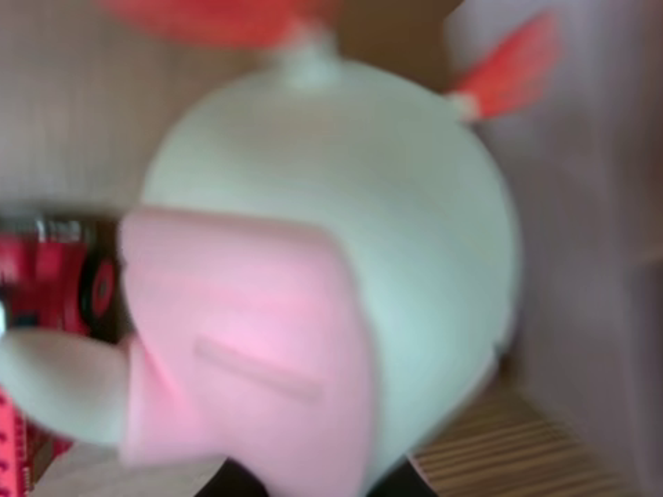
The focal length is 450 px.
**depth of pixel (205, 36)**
approximately 7.1 inches

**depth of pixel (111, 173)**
approximately 7.4 inches

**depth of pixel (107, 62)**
approximately 7.0 inches

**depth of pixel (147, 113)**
approximately 7.2 inches

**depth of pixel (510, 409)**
approximately 9.2 inches

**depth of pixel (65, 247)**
approximately 6.2 inches

